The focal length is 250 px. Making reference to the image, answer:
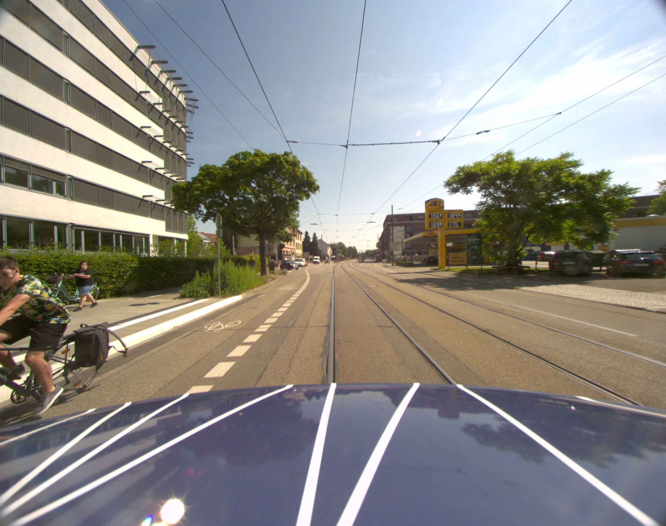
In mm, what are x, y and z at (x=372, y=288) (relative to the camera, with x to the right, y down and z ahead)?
(2092, 1344, 12979)

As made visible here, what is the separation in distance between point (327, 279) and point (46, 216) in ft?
57.7

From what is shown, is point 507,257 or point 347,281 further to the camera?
point 507,257

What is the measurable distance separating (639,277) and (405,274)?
14.0 meters

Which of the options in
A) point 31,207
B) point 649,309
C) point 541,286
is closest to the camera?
point 649,309

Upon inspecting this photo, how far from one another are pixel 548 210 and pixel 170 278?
22423 mm

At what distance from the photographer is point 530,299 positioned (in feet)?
30.0

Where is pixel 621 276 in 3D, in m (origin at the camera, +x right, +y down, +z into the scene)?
(18.03, 0.81, 15.27)

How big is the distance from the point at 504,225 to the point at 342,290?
622 inches

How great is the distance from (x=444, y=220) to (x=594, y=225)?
13.0 metres

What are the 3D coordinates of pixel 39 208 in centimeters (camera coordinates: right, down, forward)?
(-1698, -319, 1425)

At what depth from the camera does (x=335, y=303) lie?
8.97 m

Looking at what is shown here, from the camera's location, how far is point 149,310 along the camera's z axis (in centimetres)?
819

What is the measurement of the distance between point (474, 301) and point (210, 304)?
9.62 metres

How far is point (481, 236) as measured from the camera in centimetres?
2092

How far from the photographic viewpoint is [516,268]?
685 inches

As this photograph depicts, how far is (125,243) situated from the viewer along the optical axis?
2199 cm

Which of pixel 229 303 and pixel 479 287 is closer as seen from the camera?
pixel 229 303

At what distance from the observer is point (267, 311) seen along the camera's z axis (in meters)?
8.21

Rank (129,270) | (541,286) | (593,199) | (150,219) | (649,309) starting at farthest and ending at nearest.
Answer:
1. (150,219)
2. (593,199)
3. (541,286)
4. (129,270)
5. (649,309)

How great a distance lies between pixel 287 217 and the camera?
2001cm

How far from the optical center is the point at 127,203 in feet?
66.8

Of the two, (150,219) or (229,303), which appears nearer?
(229,303)
